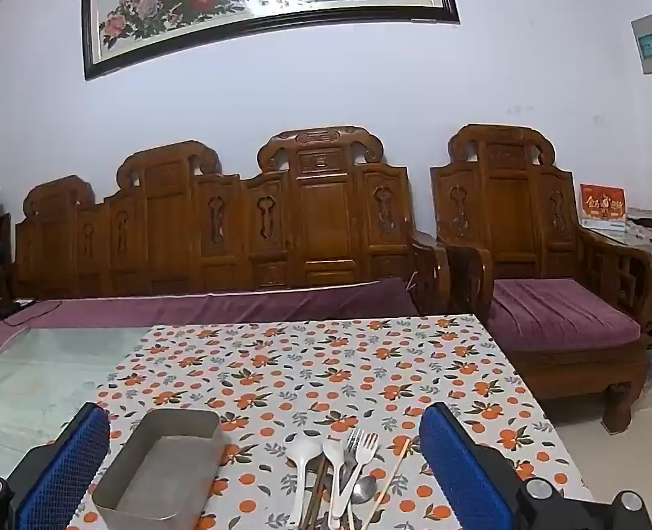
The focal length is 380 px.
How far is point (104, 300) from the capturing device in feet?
5.149

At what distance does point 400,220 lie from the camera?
5.051ft

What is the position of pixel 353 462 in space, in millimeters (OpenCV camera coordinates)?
(44, 261, 463)

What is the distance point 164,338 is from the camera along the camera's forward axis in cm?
87.3

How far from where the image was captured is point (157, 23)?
4.741 feet

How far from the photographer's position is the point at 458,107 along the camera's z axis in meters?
1.497

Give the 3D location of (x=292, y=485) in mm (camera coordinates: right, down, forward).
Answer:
(-34, 279, 427)

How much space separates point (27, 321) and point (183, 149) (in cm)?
108.9

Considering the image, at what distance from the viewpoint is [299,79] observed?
1.514 meters

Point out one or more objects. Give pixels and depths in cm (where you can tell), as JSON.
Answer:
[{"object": "metal spoon", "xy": [365, 490], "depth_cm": 40.2}, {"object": "empty metal tray", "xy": [148, 517]}]

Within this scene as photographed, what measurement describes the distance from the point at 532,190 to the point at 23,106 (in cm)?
267.8

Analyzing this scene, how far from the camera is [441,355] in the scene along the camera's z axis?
73.5 cm

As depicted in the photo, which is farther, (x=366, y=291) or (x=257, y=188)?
(x=257, y=188)

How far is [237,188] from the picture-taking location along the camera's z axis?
1.590 m

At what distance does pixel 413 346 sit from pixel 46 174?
6.696 feet

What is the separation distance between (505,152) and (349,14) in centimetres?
88.6

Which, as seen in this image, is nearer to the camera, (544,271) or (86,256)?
(544,271)

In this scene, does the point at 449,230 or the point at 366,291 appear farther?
the point at 449,230
